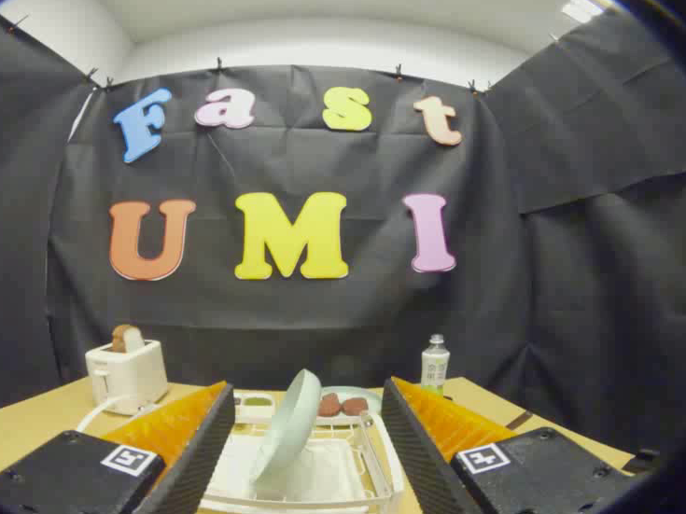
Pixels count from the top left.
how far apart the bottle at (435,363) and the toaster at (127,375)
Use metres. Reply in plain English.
The direct distance between the bottle at (435,363) and the toaster at (127,375) works out to 0.624 m.
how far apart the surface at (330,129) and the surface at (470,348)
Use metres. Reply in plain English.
The direct distance between the surface at (330,129) and the surface at (470,348) works out to 1.037 m.
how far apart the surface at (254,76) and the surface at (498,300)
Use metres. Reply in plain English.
The direct distance between the surface at (254,76) and the surface at (498,300) works out to 1.382 m.
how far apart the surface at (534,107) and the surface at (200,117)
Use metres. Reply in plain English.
The direct distance between the surface at (534,107) and the surface at (200,117) works out to 1.288 m.
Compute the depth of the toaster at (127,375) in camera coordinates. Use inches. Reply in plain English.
Relative to the camera, the toaster at (127,375) sits at a depth of 16.9 in.
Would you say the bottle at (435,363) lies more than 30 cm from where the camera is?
yes
